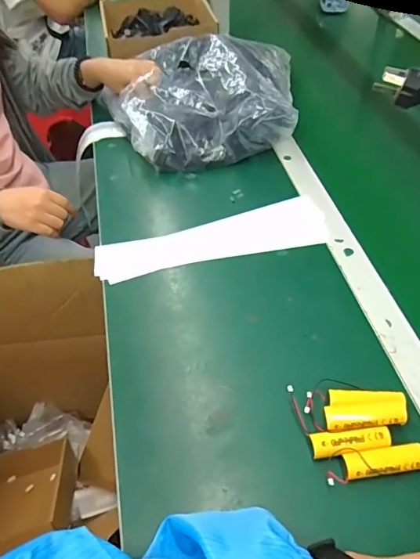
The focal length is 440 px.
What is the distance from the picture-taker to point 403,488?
39.4 centimetres

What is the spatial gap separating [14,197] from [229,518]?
528mm

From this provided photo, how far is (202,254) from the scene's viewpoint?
59.2cm

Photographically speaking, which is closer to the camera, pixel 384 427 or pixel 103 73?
pixel 384 427

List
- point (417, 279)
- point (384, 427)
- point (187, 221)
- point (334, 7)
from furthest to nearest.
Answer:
point (334, 7) > point (187, 221) > point (417, 279) > point (384, 427)

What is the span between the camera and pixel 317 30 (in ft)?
3.86

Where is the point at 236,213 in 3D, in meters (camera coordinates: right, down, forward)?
(0.039, -0.099, 0.663)

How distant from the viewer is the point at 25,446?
40.77 inches

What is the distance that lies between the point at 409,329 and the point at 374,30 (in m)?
0.96

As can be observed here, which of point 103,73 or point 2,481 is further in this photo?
point 2,481

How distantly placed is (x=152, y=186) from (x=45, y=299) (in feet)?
0.88

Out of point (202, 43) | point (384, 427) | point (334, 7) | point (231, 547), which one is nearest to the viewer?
point (231, 547)

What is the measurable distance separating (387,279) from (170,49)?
57.7 cm

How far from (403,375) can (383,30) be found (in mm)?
1019

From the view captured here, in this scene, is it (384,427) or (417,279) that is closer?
(384,427)

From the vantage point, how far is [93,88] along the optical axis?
849mm

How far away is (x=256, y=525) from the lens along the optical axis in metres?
0.33

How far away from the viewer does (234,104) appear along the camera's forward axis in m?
0.69

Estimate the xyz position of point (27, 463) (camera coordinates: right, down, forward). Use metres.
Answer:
(-0.418, 0.424, 1.020)

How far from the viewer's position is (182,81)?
0.75 m

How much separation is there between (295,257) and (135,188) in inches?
11.58

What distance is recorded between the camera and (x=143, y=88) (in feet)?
2.43

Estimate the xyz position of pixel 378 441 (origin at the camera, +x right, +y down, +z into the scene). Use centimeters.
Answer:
(15.3, 14.7, 40.3)
